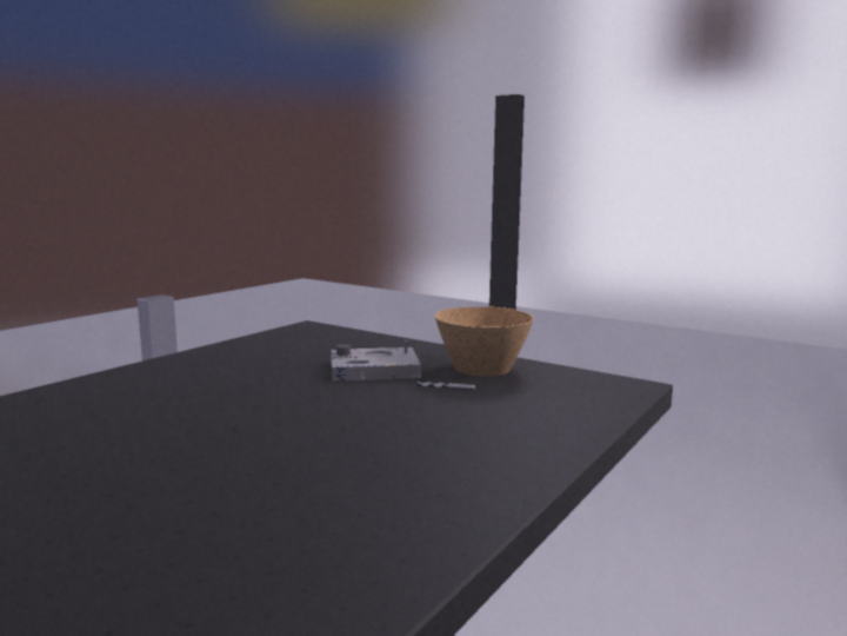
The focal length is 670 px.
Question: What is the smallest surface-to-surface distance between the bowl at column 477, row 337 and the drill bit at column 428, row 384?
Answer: 0.044 m

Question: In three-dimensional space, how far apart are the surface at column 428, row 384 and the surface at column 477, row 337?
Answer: 0.076 m

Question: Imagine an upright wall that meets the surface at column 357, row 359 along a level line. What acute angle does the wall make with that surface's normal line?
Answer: 1 degree

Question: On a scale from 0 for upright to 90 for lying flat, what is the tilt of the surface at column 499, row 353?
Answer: 23 degrees

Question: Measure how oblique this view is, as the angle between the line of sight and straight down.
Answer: 78 degrees

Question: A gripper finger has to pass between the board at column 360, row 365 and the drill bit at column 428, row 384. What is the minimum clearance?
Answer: 0.029 m

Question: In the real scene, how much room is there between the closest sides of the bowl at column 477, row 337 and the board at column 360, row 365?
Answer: 0.036 m

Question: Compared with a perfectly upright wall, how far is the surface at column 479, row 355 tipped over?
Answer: 23 degrees

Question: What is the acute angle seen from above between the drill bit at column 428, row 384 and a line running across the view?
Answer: 10 degrees

